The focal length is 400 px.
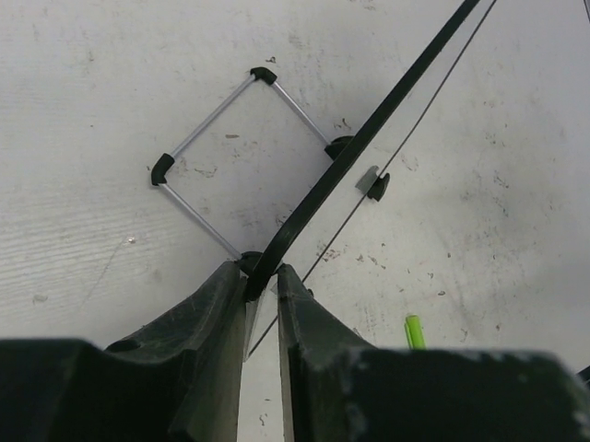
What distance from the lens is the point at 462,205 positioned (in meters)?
0.477

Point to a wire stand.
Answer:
(161,170)

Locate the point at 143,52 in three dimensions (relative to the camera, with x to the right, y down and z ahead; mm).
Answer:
(-124, -139, 320)

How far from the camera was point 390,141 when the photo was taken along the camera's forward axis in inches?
17.26

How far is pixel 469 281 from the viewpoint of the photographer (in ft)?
1.513

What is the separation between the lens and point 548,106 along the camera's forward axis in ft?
1.997

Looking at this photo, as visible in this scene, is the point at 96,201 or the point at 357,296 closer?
the point at 96,201

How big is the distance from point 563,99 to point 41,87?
27.47 inches

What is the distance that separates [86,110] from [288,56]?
7.75 inches

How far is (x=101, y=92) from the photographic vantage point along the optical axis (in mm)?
298

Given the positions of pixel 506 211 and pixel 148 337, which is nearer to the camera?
pixel 148 337

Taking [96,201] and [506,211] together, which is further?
[506,211]

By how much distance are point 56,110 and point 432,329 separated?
39.8 cm

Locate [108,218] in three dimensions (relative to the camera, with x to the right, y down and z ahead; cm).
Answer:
(-13.8, -0.2, 28.6)

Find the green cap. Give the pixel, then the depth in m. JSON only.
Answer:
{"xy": [413, 330], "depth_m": 0.402}

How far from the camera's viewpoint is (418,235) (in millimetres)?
434

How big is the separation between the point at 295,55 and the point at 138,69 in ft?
0.510

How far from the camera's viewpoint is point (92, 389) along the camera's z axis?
35 mm

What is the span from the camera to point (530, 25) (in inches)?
24.55
